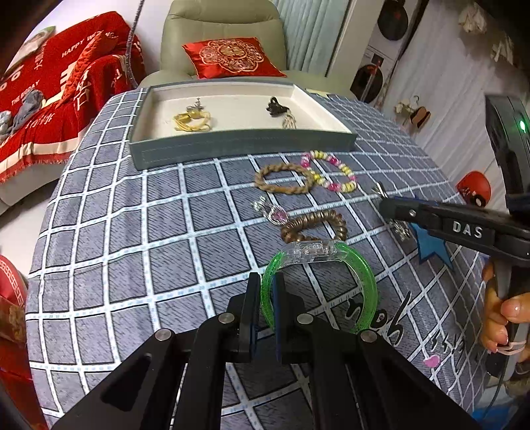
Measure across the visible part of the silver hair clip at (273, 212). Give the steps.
Real size ≈ 3.5 cm
Edge pixels: (257, 200), (287, 223)
Apparent size = √((287 − 257)² + (223 − 200)²) = 38 px
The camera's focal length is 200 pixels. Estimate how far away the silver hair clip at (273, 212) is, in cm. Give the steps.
Distance = focal length × real size / apparent size = 200 × 3.5 / 38 = 18.4 cm
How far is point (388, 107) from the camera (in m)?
1.82
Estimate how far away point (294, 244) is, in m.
0.14
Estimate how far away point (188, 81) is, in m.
0.28
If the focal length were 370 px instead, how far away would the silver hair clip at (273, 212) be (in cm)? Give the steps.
Distance = focal length × real size / apparent size = 370 × 3.5 / 38 = 34.1 cm
